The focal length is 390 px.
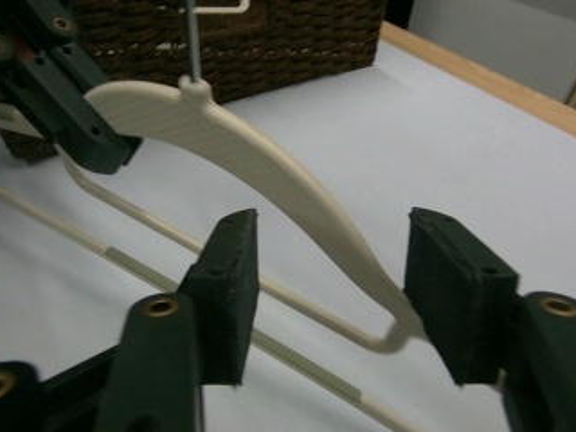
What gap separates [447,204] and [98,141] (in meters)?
0.244

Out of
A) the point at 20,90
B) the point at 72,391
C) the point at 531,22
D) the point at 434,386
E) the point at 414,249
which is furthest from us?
the point at 531,22

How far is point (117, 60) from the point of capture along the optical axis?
0.994 ft

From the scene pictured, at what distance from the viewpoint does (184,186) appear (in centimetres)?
30.4

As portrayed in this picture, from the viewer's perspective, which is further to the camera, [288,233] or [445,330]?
[288,233]

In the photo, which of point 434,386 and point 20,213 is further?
point 20,213

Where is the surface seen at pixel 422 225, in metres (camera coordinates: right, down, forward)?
(0.032, 0.002, 0.094)

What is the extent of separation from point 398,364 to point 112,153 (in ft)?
0.556

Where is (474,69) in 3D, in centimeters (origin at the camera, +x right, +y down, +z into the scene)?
(24.2, -19.0, 49.7)

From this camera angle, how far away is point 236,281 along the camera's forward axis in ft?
0.244

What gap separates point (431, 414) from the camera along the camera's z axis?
18.7 centimetres

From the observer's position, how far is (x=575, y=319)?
6.2 centimetres

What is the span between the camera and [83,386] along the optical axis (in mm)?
65

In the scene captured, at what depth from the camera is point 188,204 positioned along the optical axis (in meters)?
0.290

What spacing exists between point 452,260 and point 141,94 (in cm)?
9.8

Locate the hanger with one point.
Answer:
(279,170)

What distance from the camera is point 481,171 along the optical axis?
1.045ft

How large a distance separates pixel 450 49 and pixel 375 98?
4.189ft
